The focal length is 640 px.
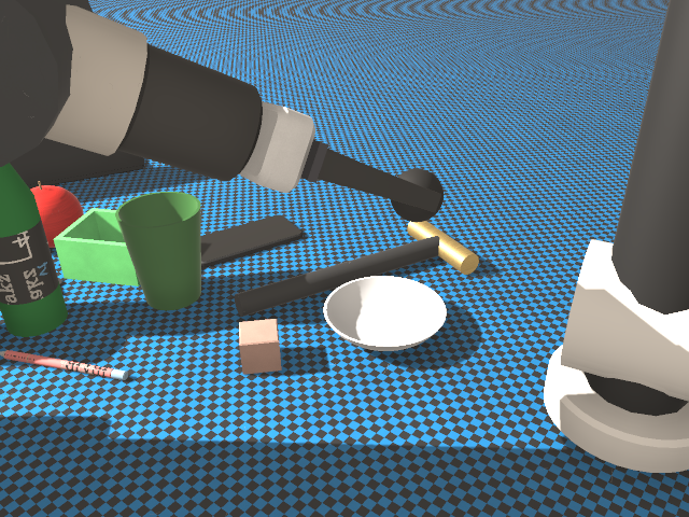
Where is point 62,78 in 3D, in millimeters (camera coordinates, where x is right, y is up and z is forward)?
(-130, 83, 294)

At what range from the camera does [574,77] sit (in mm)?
1484

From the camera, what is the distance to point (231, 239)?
80.7 cm

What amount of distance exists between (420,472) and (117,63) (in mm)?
361

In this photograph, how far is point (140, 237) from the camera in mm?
631

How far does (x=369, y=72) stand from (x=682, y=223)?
1.214m

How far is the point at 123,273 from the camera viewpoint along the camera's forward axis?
2.377 ft

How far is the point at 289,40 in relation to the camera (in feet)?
6.150

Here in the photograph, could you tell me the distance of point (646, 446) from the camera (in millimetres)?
475

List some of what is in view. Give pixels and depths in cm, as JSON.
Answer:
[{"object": "bowl", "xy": [384, 312], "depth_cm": 67.2}, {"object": "hammer", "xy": [361, 268], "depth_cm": 71.9}, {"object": "phone", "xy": [247, 239], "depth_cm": 80.6}, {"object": "cube", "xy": [259, 346], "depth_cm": 58.1}]

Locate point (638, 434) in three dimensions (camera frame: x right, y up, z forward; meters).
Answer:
(0.222, -0.132, 0.479)

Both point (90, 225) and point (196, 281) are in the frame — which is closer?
point (196, 281)

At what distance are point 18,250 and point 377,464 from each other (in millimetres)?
390

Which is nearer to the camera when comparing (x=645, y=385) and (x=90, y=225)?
(x=645, y=385)

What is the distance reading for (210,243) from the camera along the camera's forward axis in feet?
2.617

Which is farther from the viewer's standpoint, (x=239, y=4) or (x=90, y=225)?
(x=239, y=4)

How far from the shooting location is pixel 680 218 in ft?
1.364

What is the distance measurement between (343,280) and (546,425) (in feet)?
0.889
